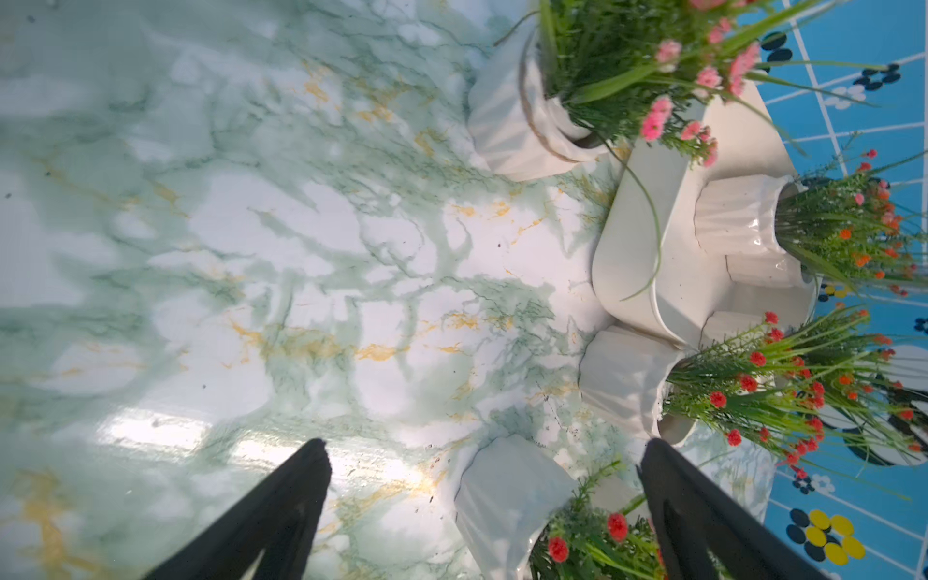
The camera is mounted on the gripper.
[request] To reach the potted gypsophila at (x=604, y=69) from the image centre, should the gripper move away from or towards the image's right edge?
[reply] Towards
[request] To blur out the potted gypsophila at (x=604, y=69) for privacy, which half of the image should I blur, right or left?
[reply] Right
